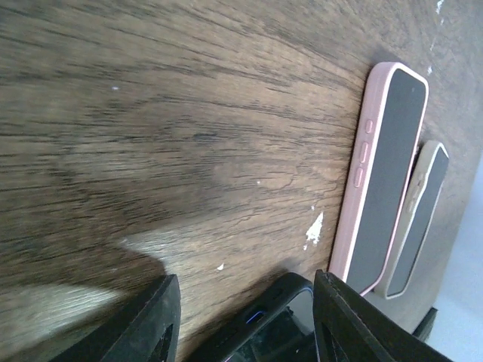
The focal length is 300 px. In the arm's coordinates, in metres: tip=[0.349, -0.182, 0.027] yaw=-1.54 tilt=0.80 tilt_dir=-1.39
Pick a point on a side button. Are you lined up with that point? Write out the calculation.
Side button: pixel (359, 173)
Going straight down, the gripper lands at: (208, 266)
Gap right in the picture ≈ 0.101 m
Gap up in the picture ≈ 0.015 m
Picture right, in the arm's axes = (cos(yaw), sin(yaw)) = (cos(-1.54), sin(-1.54)) = (0.031, -1.000)
Picture up, in the arm's axes = (-sin(yaw), cos(yaw)) = (1.000, 0.031)
Move = gap right * picture right + gap up * picture up = 0.101 * (0.031, -1.000) + 0.015 * (1.000, 0.031) = (0.018, -0.101) m
Target = tip + move = (0.349, -0.182) + (0.018, -0.101) = (0.367, -0.283) m
Length of the move = sqrt(0.018^2 + (-0.101)^2) = 0.103 m
Lined up (within 0.02 m)? 0.103 >= 0.02, so no
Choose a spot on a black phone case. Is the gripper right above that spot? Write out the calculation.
Black phone case: pixel (234, 335)
Going straight down, the gripper lands at: (208, 266)
Gap right in the picture ≈ 0.007 m
Gap up in the picture ≈ -0.033 m
Picture right, in the arm's axes = (cos(yaw), sin(yaw)) = (cos(-1.54), sin(-1.54)) = (0.031, -1.000)
Picture up, in the arm's axes = (-sin(yaw), cos(yaw)) = (1.000, 0.031)
Move = gap right * picture right + gap up * picture up = 0.007 * (0.031, -1.000) + (-0.033) * (1.000, 0.031) = (-0.033, -0.008) m
Target = tip + move = (0.349, -0.182) + (-0.033, -0.008) = (0.316, -0.190) m
Length of the move = sqrt((-0.033)^2 + (-0.008)^2) = 0.034 m
Lined up (within 0.02 m)? 0.034 >= 0.02, so no
